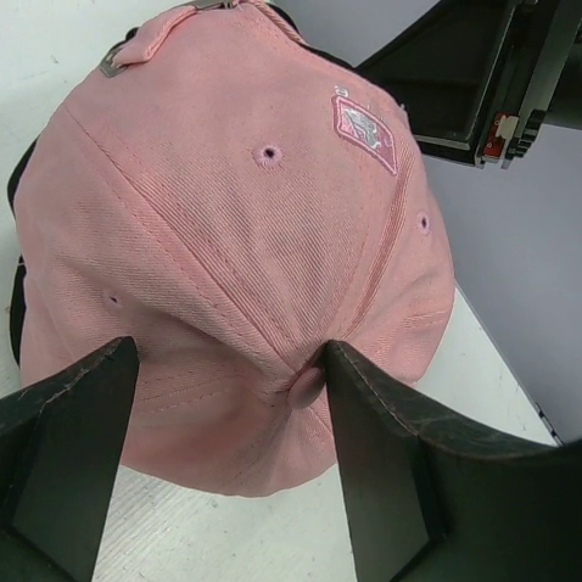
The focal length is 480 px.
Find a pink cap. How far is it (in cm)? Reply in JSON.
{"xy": [227, 210], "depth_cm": 13.3}
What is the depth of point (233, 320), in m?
0.128
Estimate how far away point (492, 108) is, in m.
0.199
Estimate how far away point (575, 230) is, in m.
0.465
